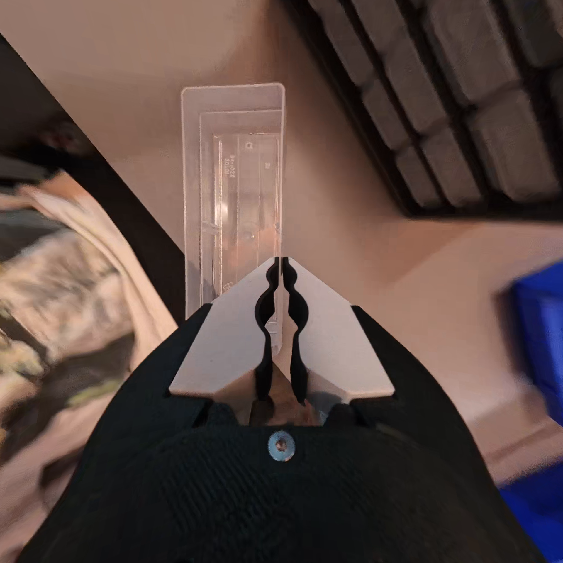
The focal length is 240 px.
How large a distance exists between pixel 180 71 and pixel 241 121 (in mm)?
149

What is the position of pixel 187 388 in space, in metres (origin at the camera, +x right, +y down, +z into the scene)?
(-0.026, 0.029, 0.064)

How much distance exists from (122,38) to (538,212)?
0.361 meters

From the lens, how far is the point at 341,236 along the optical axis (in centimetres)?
27.8

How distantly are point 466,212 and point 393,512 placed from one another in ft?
0.631

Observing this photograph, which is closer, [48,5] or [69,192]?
[48,5]

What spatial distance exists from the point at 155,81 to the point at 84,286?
0.229 meters

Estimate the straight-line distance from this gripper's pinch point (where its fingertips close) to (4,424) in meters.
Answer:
0.338

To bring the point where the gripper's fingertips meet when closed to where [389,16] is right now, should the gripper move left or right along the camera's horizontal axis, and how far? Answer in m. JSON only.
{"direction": "right", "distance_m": 0.064}

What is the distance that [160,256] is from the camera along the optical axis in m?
0.327

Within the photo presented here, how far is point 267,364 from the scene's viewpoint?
0.236ft

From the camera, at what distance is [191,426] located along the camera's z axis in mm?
56

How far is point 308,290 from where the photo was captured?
10.3cm

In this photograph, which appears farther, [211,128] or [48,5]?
[48,5]

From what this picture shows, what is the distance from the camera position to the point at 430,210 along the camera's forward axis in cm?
21.2

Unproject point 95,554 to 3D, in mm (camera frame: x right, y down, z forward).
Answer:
(-29, 43, 37)

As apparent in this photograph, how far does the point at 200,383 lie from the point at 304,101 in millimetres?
278

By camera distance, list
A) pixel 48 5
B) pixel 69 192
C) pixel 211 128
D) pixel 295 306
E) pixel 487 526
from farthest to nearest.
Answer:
pixel 69 192 > pixel 48 5 > pixel 211 128 > pixel 295 306 > pixel 487 526

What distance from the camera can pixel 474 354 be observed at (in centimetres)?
32.2

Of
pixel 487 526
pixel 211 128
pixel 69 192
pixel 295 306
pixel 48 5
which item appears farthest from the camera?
pixel 69 192

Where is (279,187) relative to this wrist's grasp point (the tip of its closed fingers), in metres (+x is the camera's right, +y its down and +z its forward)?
(-0.001, -0.056, 0.023)

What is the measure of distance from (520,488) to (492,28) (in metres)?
0.601

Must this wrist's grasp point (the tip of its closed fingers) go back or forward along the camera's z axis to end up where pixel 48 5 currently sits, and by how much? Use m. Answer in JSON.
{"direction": "forward", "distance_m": 0.067}

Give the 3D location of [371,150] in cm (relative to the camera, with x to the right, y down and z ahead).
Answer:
(9.1, -13.3, 24.0)

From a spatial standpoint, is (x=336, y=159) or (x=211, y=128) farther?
(x=336, y=159)

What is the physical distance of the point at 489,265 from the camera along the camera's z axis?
287 millimetres

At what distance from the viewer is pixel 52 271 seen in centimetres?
25.3
